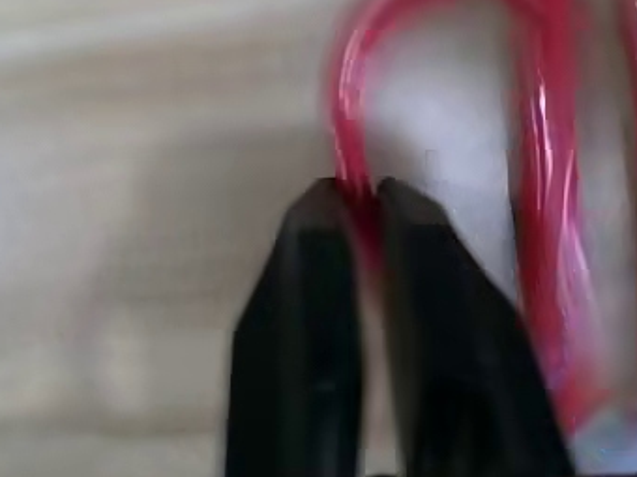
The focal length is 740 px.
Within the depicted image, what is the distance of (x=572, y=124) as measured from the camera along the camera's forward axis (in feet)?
0.444

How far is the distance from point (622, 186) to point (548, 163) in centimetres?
1.6

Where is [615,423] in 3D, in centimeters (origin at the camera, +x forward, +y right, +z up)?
(14.6, 5.8, -3.6)

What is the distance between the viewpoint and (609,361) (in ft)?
0.478

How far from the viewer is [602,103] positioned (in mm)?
137

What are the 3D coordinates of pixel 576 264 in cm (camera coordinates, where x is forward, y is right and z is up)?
(14.1, 4.9, -0.5)

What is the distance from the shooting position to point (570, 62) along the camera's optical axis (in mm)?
136

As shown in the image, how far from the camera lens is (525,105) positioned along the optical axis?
5.40 inches

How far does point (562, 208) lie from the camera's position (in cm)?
13.8

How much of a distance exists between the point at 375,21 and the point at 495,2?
0.94 inches

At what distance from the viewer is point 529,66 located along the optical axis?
136 mm

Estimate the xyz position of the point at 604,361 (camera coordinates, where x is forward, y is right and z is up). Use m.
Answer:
(0.146, 0.056, -0.024)

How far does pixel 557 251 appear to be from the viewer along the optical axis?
0.140 metres

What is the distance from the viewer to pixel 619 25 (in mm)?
138
